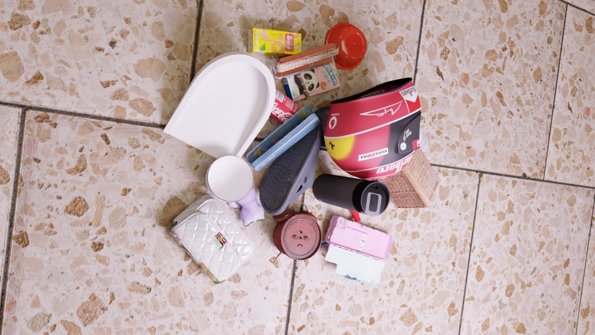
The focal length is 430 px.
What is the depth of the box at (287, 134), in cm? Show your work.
Edge pixels: (250, 163), (314, 113)
Actual size across the line of sight ≈ 20.5 cm
Apparent size = √((314 - 250)² + (163 - 113)²) = 81 px
Distance = focal length × actual size / apparent size = 430 × 20.5 / 81 = 108.8 cm
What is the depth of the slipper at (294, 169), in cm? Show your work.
Edge pixels: (259, 198), (322, 137)
Actual size across the line of sight ≈ 22.8 cm
Apparent size = √((322 - 259)² + (198 - 137)²) = 88 px
Distance = focal length × actual size / apparent size = 430 × 22.8 / 88 = 111.4 cm
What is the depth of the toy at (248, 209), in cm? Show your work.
Edge pixels: (247, 194), (263, 219)
Actual size across the line of sight ≈ 7.7 cm
Apparent size = √((263 - 247)² + (219 - 194)²) = 30 px
Distance = focal length × actual size / apparent size = 430 × 7.7 / 30 = 110.4 cm
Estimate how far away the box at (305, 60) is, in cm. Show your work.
Edge pixels: (273, 70), (338, 48)
Actual size across the line of sight ≈ 17.6 cm
Apparent size = √((338 - 273)² + (70 - 48)²) = 69 px
Distance = focal length × actual size / apparent size = 430 × 17.6 / 69 = 109.7 cm
